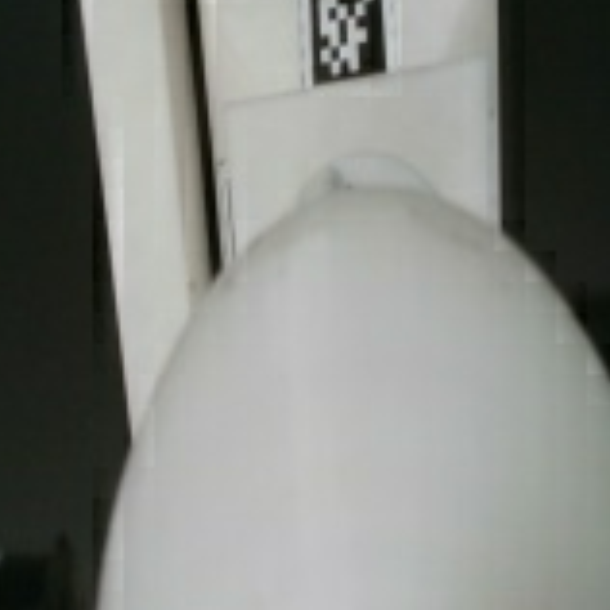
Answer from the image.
The camera depth at the spot at pixel (x=357, y=40) is 168 millimetres.
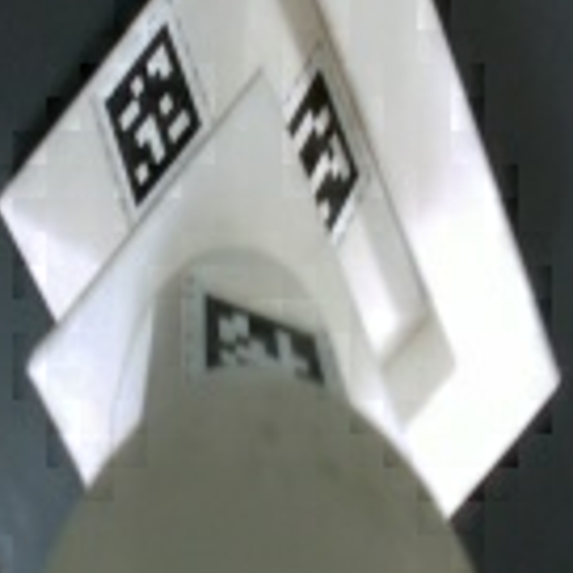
The camera depth at the spot at pixel (x=482, y=520) is 220 millimetres.
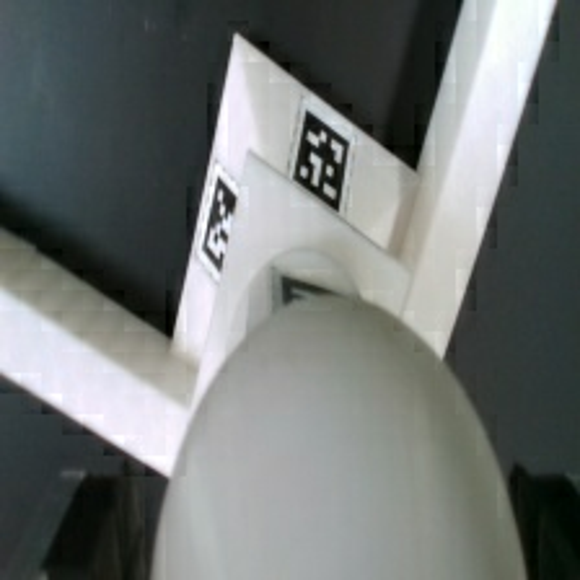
The camera depth at the spot at pixel (x=78, y=493) is 75 millimetres.
